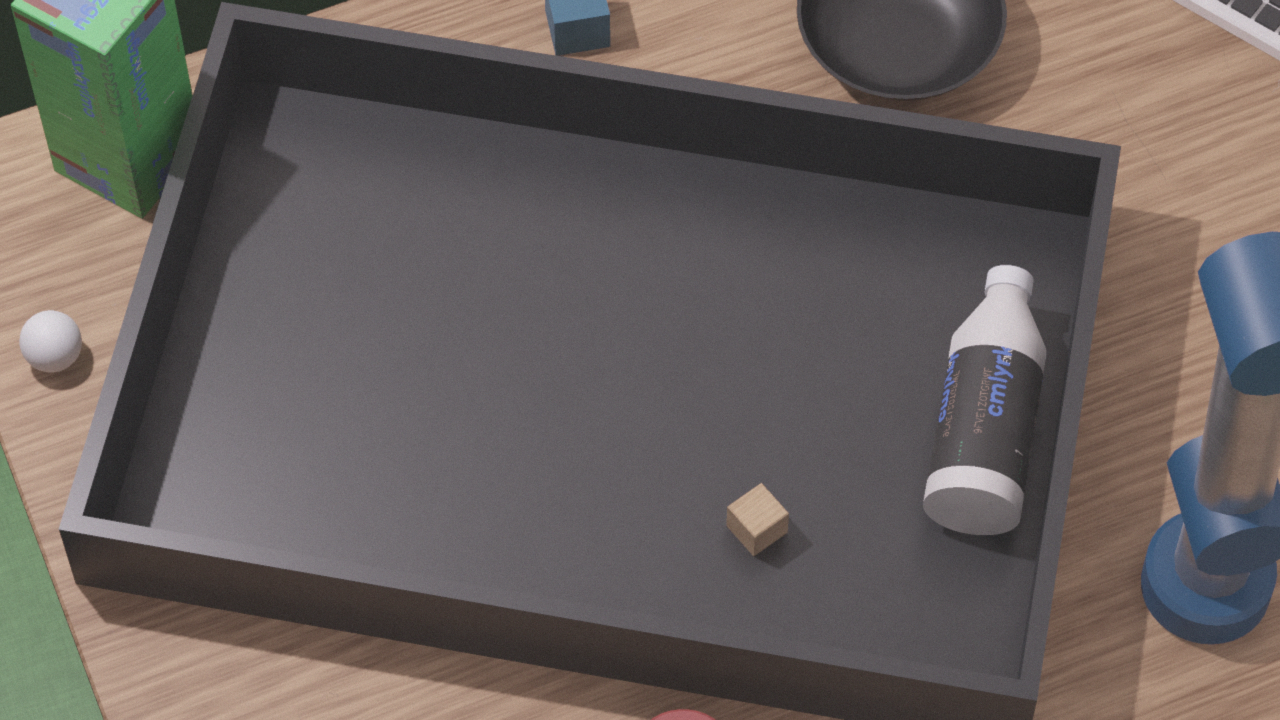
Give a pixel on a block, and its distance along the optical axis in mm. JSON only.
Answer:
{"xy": [578, 25], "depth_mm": 2416}

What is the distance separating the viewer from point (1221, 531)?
2100 millimetres

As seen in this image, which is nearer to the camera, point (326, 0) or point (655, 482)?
point (655, 482)

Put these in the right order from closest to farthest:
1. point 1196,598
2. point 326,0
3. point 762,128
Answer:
point 1196,598
point 762,128
point 326,0

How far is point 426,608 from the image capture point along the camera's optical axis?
7.128 ft

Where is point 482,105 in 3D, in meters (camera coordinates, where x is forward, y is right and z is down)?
(2.398, -0.106, -0.171)

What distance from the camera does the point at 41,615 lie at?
3045mm

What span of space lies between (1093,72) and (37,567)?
1.106 meters

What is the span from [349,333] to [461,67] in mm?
193

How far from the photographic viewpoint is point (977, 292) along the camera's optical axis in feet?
7.689

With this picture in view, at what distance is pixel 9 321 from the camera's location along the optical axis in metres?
2.337

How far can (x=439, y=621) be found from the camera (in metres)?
2.185

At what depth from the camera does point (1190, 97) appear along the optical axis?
2424 millimetres

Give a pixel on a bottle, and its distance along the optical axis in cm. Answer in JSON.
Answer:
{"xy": [988, 411], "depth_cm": 222.9}

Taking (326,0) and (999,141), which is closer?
(999,141)

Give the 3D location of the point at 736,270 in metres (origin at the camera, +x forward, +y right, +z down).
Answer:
(2.352, 0.063, -0.059)

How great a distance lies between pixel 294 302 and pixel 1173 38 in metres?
0.628

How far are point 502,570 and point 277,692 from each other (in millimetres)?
160

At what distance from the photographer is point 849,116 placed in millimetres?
2326
